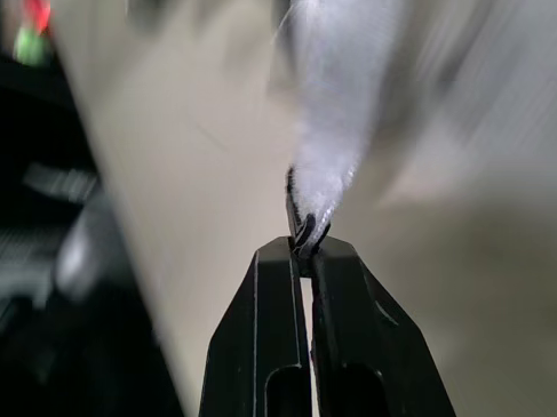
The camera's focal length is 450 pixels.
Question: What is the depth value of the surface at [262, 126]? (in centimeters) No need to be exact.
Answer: around 14 centimetres

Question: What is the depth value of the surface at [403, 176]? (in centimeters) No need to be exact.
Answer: around 11 centimetres

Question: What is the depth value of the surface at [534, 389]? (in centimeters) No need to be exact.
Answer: around 9 centimetres

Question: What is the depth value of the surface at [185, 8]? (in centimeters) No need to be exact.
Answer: around 17 centimetres

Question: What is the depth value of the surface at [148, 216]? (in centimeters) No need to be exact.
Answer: around 16 centimetres

